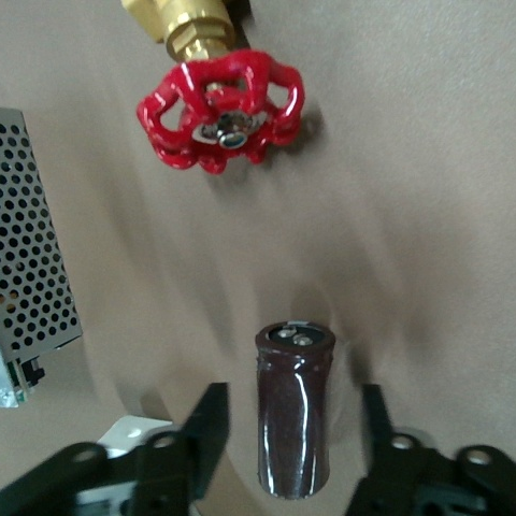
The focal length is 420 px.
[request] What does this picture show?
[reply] A gripper's two black fingers are on either side of a dark brown cylindrical component on a beige surface, with a red-handled brass valve and a perforated metal box nearby.
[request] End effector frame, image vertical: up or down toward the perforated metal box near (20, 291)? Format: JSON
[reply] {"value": "up"}
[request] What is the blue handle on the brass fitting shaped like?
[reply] It's red, not blue, and wheel-shaped.
